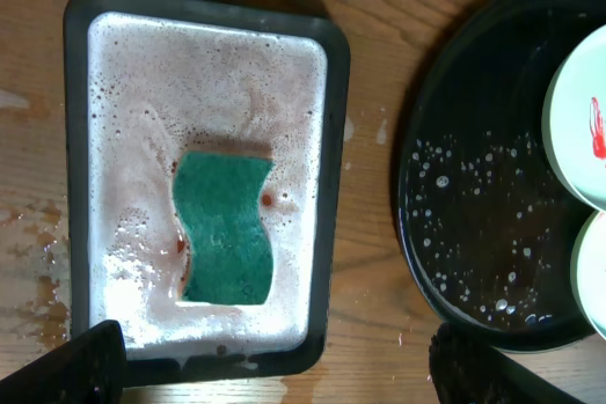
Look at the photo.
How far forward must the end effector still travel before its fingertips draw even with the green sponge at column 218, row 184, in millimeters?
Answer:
181
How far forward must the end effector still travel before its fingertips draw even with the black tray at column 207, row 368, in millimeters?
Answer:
142
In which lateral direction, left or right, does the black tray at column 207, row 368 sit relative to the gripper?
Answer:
left
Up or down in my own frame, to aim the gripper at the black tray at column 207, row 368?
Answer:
down
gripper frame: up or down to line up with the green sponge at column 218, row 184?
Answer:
down
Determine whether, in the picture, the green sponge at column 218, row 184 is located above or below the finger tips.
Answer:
above
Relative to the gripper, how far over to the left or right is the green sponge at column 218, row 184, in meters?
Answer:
0.044 to the left
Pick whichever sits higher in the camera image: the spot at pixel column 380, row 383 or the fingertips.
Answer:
the fingertips
